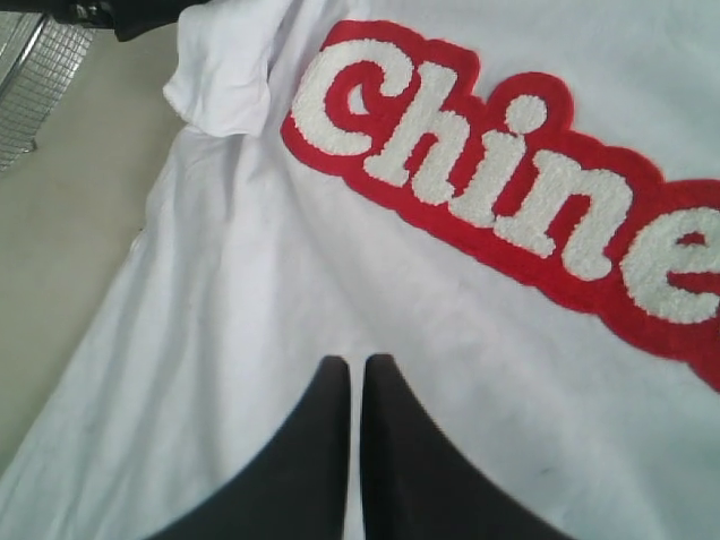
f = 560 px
estimated depth of the spot at (x=482, y=390):
228 millimeters.
estimated depth of the lettering at (x=508, y=169):
247 millimeters.
estimated depth of the spot at (x=705, y=197):
208 millimeters.
